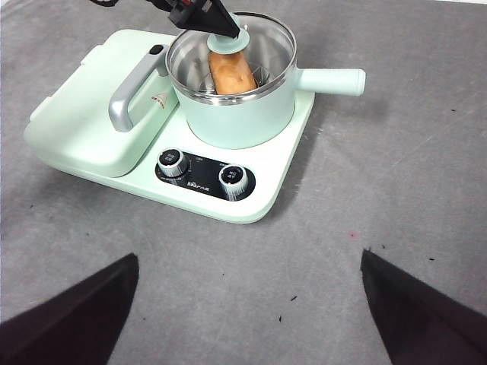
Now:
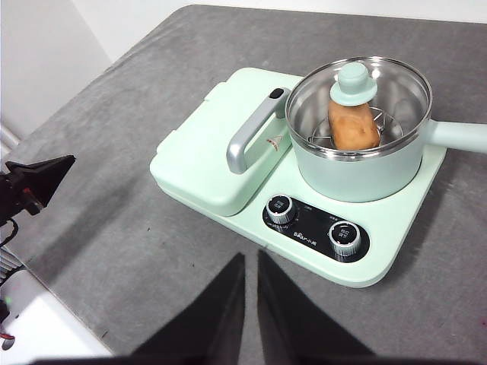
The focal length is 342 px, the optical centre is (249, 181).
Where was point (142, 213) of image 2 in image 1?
[22, 191]
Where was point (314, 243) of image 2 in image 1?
[207, 189]
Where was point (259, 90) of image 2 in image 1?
[139, 48]
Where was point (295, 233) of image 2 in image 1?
[189, 183]
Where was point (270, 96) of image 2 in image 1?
[150, 53]
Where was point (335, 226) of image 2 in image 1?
[224, 169]
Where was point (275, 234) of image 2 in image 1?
[169, 187]
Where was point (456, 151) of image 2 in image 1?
[323, 99]
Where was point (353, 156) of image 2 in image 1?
[234, 99]
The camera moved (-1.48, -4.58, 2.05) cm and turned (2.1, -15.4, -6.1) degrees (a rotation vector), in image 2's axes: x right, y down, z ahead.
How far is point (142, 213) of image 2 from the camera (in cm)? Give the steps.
Match in image 1: (22, 191)
Lens distortion: small
Corrected for the turn = (22, 191) rotated by (-2.1, 15.4, 6.1) degrees = (136, 185)
Parallax in y = 185 − 213 = -28 px
Pixels from centre = 185 − 181 = 4 px
Depth = (focal length × move down − pixels from centre × move ahead) / parallax = (342 × (-4.58) − 4 × 2.05) / (-28) = (-1566.36 − 8.2) / (-28) = -1574.56 / (-28) = 56.2 cm
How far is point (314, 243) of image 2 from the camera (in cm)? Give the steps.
Match in image 1: (207, 189)
Lens distortion: small
Corrected for the turn = (207, 189) rotated by (-2.1, 15.4, 6.1) degrees = (298, 202)
Parallax in y = 202 − 243 = -41 px
Pixels from centre = 202 − 181 = 21 px
Depth = (focal length × move down − pixels from centre × move ahead) / parallax = (342 × (-4.58) − 21 × 2.05) / (-41) = (-1566.36 − 43.05) / (-41) = -1609.41 / (-41) = 39.3 cm
